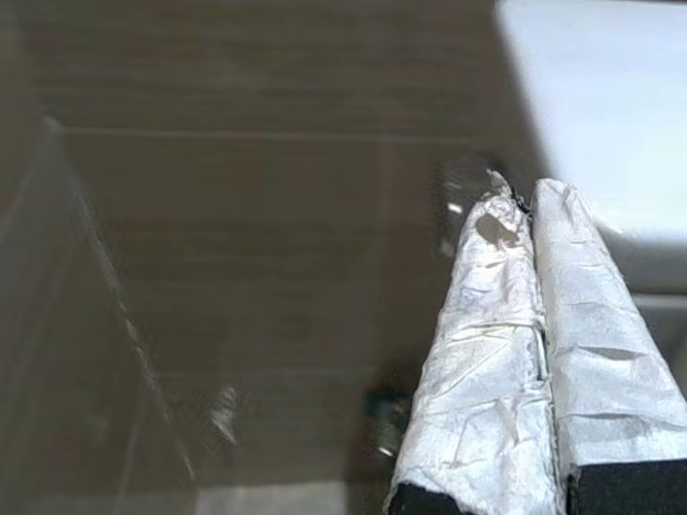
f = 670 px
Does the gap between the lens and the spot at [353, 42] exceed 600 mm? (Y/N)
N.
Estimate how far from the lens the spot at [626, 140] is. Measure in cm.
25.7 cm.
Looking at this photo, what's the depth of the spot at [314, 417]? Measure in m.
0.753 m.
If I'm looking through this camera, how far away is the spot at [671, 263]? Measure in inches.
9.0 in.
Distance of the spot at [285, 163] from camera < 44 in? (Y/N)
Y.
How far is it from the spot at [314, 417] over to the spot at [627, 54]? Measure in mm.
552 mm.
